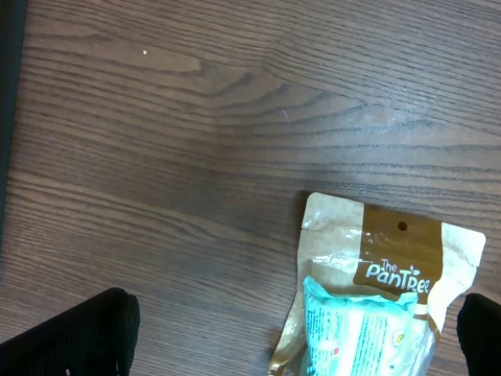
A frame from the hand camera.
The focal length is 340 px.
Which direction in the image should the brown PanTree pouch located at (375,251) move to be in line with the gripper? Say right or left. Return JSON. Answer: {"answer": "left"}
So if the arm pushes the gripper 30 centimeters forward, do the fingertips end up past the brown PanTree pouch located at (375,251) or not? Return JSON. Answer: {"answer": true}
